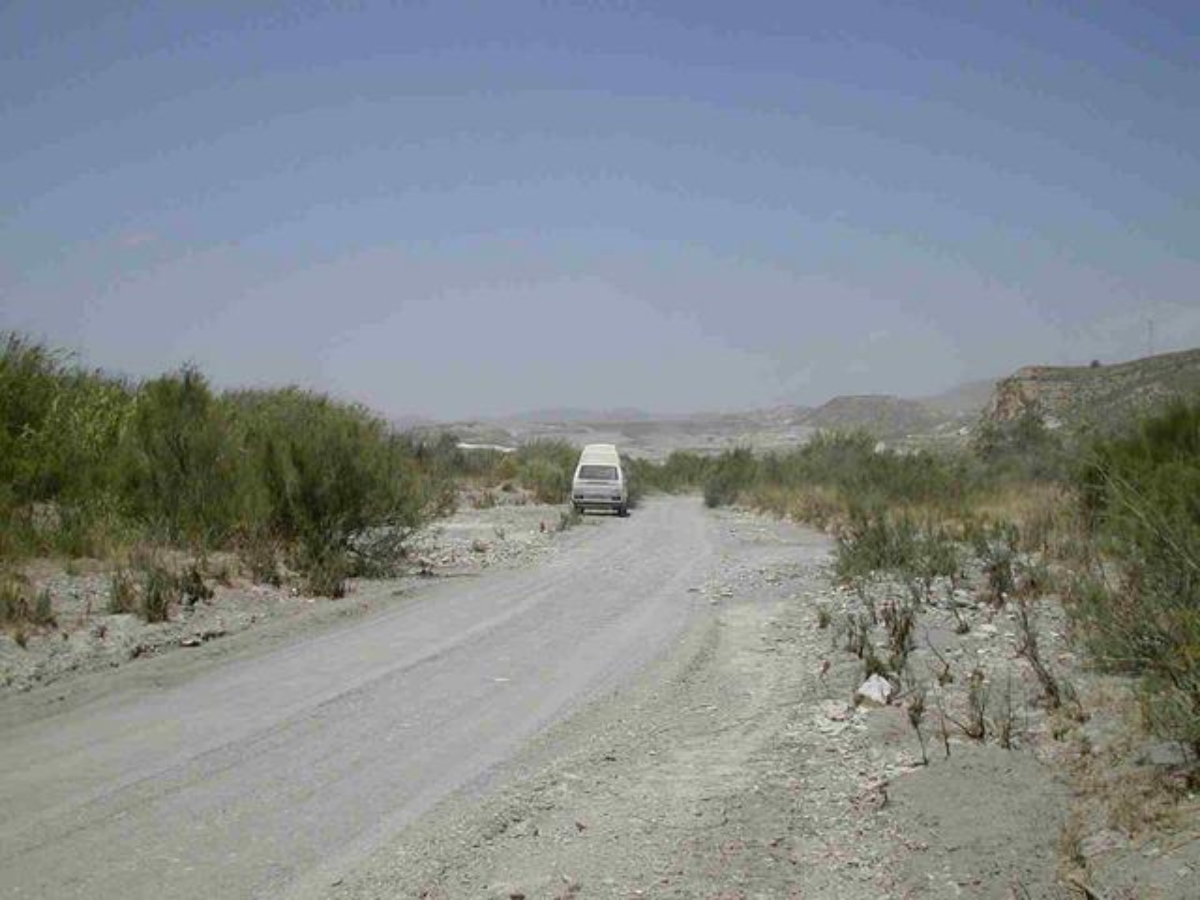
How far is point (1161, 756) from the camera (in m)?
7.00
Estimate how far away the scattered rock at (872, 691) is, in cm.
994.5
